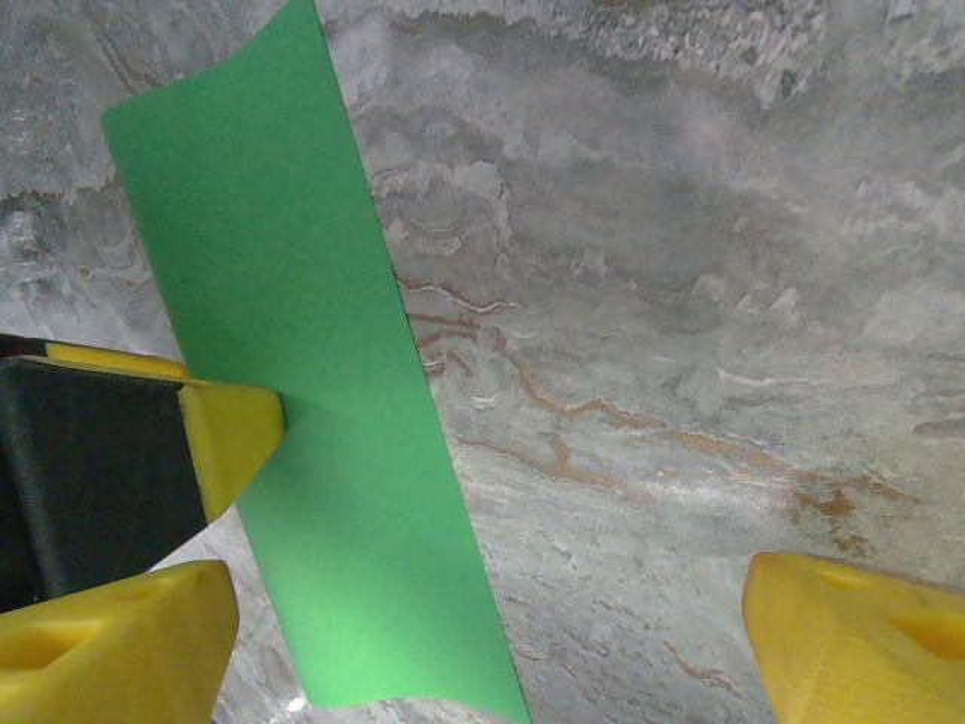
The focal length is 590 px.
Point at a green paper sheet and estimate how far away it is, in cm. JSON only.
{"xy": [238, 165], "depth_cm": 17.0}
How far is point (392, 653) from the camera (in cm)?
19.5
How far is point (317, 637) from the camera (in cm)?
22.6
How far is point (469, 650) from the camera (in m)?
0.168
